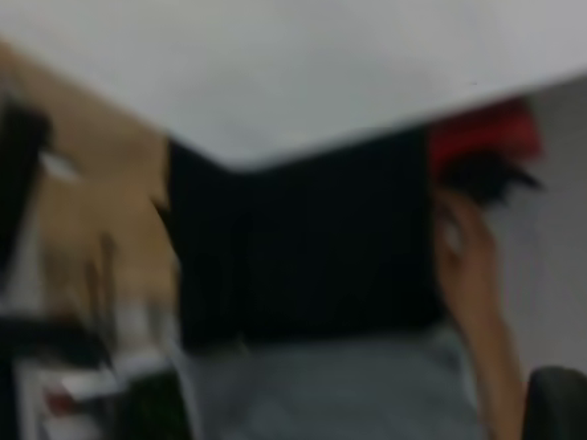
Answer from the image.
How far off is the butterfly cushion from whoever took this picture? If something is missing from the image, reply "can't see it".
can't see it
